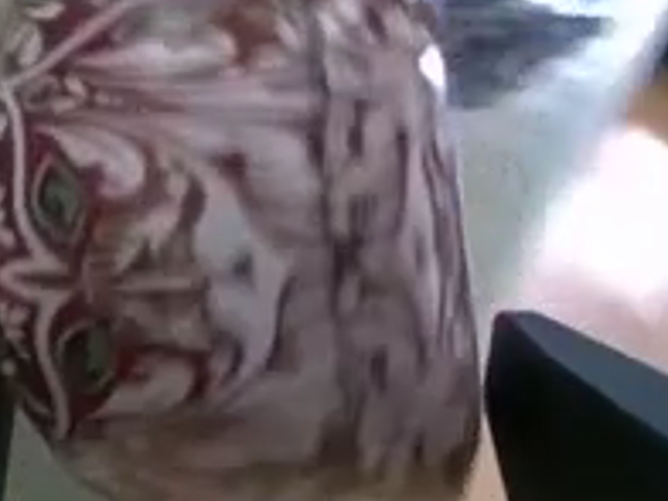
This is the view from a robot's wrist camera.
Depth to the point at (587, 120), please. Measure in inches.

9.0 inches, roughly.

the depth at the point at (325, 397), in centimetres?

That's 8.8 centimetres.

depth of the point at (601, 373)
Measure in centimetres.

Roughly 9.5 centimetres from the viewpoint.

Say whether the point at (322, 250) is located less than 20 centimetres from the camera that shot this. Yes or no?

Yes.

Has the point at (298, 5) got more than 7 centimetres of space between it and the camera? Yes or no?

Yes.

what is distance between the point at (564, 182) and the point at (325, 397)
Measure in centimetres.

Straight line: 13.4 centimetres.

